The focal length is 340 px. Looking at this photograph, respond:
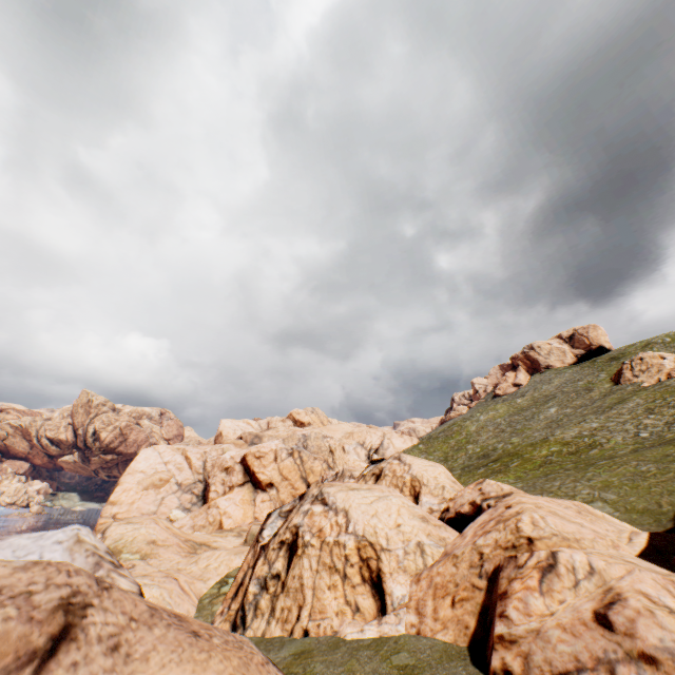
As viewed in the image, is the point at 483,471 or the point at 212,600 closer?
the point at 212,600

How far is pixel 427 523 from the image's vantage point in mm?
17094

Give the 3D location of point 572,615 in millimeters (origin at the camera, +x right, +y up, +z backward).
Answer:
(5489, -6501, -7895)

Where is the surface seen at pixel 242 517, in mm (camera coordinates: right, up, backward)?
(-16978, -31985, -60031)

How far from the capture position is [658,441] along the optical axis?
110 feet

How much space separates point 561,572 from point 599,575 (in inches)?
33.4

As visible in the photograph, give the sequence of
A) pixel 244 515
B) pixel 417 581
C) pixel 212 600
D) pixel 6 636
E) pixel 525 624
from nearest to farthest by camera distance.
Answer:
pixel 6 636 < pixel 525 624 < pixel 417 581 < pixel 212 600 < pixel 244 515

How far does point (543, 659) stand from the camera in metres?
7.75

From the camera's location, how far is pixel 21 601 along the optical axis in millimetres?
5730

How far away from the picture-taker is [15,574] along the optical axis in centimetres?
614

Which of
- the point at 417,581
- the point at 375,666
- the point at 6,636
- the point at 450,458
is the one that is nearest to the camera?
the point at 6,636

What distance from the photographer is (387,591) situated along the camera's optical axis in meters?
13.8

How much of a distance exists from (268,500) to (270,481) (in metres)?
3.43

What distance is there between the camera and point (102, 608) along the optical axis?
6.60 metres

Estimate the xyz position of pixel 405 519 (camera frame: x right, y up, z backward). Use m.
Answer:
(3.39, -9.06, -16.81)

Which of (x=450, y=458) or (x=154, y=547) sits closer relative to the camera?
(x=154, y=547)

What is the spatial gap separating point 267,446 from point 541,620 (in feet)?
220

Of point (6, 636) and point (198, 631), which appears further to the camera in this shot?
point (198, 631)

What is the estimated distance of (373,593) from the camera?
14.3 meters

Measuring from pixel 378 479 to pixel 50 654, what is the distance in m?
29.6

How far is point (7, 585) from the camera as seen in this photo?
5879mm

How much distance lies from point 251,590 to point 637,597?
1604 cm

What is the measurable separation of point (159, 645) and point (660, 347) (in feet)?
350
